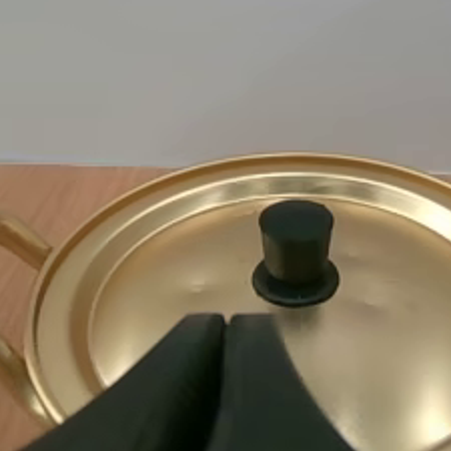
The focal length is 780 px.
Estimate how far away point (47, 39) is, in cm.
41.0
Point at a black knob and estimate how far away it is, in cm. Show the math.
Location: (297, 249)
Endpoints: (295, 201), (295, 307)
Size in the image = 307 − 201 = 106 px
Physical size ≈ 3.2 cm
Distance = focal length × physical size ÷ size in the image = 780 × 3.2 ÷ 106 = 23.5 cm
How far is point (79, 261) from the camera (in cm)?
26.0
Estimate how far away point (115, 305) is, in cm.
24.8
